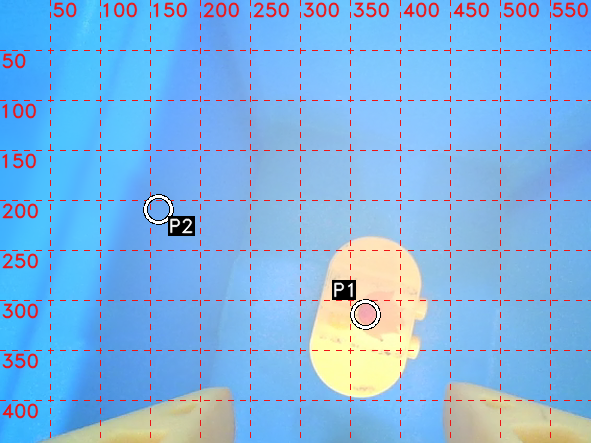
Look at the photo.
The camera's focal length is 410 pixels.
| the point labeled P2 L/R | Left. |
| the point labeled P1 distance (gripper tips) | 3 in. |
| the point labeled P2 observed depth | 4 in. |
